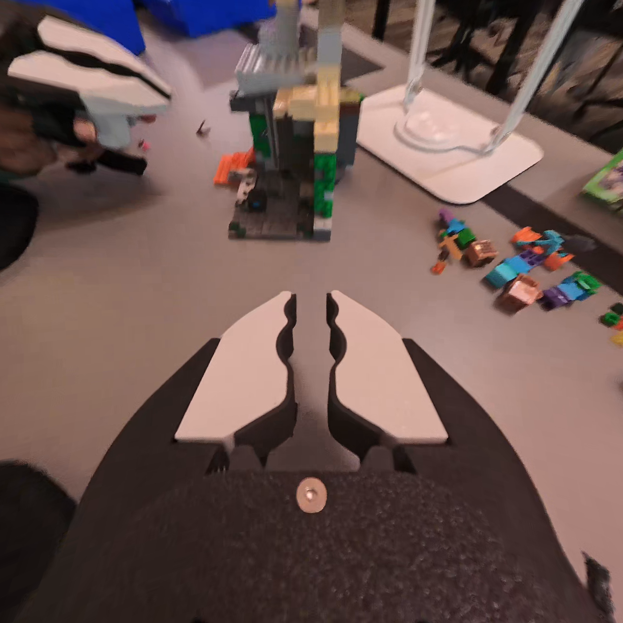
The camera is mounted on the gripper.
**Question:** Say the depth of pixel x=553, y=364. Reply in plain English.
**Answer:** I'd estimate 18.7 cm.

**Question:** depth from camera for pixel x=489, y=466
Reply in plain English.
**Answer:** That's 5.8 cm.

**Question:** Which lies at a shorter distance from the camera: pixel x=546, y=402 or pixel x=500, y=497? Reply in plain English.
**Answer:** Pixel x=500, y=497, it seems.

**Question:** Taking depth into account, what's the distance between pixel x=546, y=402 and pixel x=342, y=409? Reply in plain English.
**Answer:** Around 18.5 cm.

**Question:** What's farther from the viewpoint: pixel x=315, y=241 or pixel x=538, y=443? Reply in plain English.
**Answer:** That would be pixel x=315, y=241.

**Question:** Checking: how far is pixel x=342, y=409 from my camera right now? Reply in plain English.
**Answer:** 7.0 cm from the camera.

